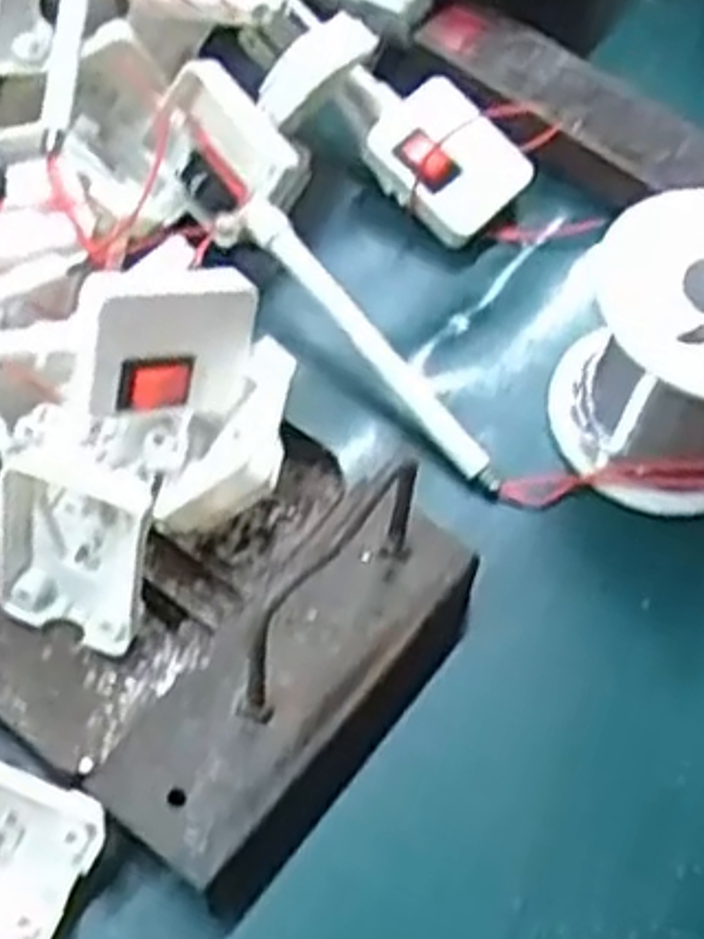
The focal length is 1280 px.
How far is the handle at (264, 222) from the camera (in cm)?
38.4
